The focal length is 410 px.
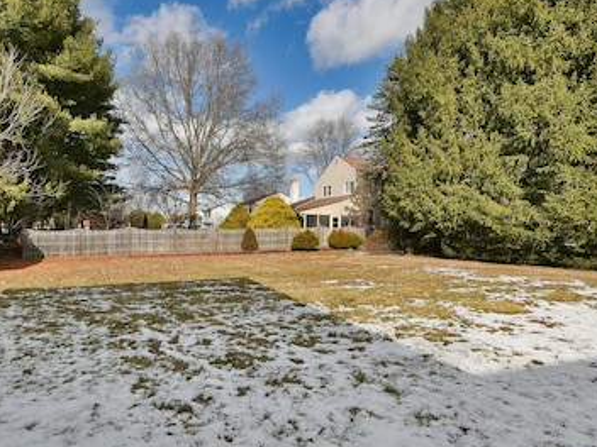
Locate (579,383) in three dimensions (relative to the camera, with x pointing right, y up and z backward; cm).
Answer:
(278, -162, -438)

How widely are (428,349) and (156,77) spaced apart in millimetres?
24934

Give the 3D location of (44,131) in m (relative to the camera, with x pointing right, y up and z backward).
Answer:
(-10.93, 3.94, -16.91)

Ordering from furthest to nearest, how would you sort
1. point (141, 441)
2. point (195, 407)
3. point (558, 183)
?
point (558, 183)
point (195, 407)
point (141, 441)

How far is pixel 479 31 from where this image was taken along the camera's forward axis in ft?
59.8

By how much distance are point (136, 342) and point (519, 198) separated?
1449 cm

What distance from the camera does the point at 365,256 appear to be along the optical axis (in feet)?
66.0

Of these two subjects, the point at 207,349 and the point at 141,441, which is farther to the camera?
the point at 207,349

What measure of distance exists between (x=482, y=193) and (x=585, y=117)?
398 centimetres

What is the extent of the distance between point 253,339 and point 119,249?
16477mm

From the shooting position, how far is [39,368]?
4.32 metres

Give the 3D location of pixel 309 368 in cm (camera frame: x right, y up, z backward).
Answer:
(9, -162, -461)

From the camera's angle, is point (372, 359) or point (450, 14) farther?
point (450, 14)

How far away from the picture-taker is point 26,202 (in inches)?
666

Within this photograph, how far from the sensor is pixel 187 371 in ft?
14.5

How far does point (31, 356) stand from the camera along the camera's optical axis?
15.4 ft

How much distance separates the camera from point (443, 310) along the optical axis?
7602 mm

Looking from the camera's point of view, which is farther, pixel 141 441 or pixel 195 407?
pixel 195 407

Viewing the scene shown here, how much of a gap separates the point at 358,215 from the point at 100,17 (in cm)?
1966

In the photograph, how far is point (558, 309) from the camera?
787 cm

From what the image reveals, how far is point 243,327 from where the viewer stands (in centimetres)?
625

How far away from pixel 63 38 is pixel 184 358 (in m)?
18.7

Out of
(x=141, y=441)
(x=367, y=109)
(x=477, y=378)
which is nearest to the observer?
(x=141, y=441)
